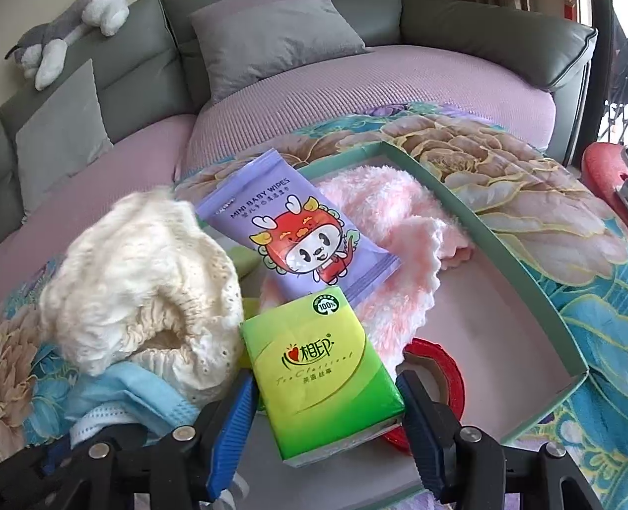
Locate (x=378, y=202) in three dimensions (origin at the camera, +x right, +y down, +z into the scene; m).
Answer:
(0.041, -0.034, 0.191)

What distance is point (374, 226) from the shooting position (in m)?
0.184

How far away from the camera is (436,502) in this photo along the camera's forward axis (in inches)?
3.95

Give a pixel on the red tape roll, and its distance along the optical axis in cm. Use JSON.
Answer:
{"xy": [442, 371], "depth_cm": 12.9}

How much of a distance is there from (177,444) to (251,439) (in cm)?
9.1

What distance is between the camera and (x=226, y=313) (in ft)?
0.394

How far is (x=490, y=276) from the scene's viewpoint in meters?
0.166

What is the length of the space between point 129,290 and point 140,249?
0.66 inches

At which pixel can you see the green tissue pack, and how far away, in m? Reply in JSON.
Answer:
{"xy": [318, 371], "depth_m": 0.102}

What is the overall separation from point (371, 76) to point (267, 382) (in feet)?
1.862

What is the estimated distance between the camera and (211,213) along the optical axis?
0.159 m

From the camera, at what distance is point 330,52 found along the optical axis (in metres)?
0.643

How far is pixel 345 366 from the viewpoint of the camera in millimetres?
102

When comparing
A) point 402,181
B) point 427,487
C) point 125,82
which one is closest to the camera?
point 427,487

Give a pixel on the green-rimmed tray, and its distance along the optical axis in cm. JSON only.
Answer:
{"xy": [531, 292], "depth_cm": 13.3}

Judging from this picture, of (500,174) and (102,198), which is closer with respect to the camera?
(500,174)

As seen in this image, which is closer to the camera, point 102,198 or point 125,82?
point 102,198

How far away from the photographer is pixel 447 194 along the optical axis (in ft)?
0.631

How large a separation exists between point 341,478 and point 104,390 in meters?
0.120

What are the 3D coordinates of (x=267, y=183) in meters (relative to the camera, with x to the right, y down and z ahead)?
(-0.027, -0.042, 0.173)
